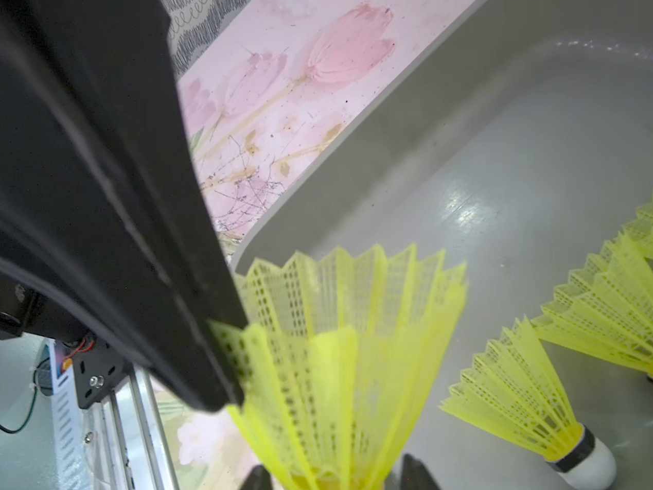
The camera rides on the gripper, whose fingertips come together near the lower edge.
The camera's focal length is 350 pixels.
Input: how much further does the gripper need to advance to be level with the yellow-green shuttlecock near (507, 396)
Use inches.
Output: 2.6 in
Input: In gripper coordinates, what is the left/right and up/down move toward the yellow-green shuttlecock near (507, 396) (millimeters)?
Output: right by 84 mm, then down by 32 mm
